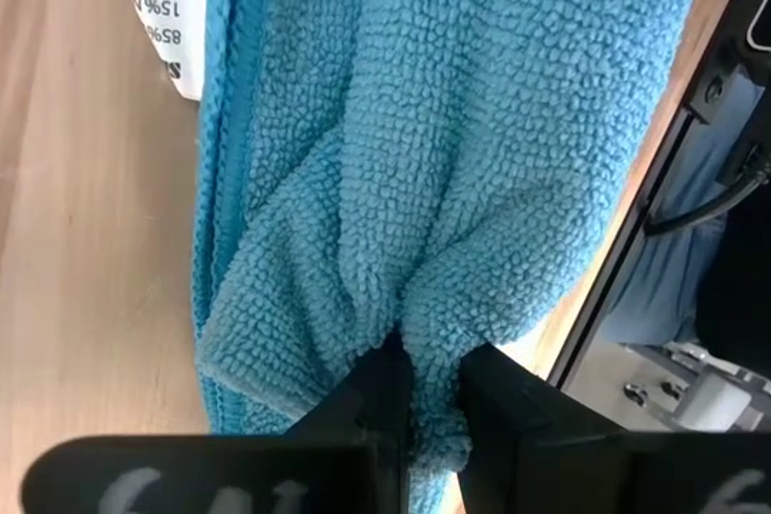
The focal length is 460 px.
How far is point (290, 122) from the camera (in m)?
0.09
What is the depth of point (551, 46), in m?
0.08
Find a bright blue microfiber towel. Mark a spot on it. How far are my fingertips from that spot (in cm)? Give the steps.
Where the fingertips would meet: at (423, 342), depth ≈ 11.0 cm
Bright blue microfiber towel: at (449, 186), depth ≈ 8.7 cm
Ahead = object depth - fingertip depth = 8.7 - 11.0 = -2.3 cm
Right of the fingertips ≈ 0.3 cm
Down from the fingertips ≈ -3.3 cm
Distance = √(ahead² + right² + down²) = √((-2.3)² + 0.3² + (-3.3)²) = 4.0 cm
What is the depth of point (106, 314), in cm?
8.9
